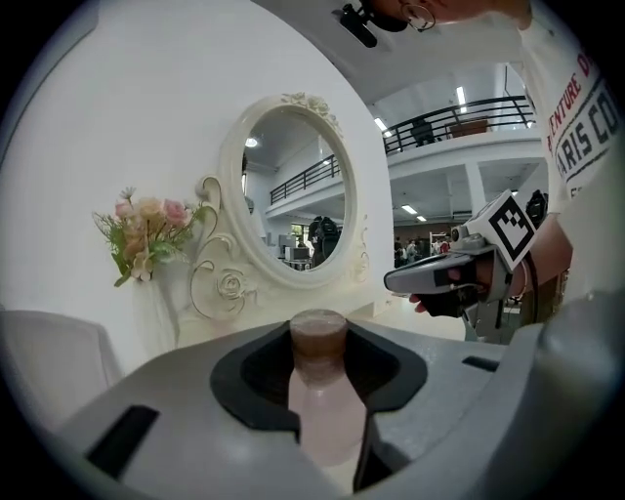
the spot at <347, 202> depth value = 61.6 cm
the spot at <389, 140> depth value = 267.8 cm
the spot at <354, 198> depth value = 59.8 cm
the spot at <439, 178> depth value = 222.1 cm
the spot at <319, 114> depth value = 45.1 cm
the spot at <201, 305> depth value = 24.9 cm
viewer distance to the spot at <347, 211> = 61.5 cm
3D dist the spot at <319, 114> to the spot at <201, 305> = 70.8 cm
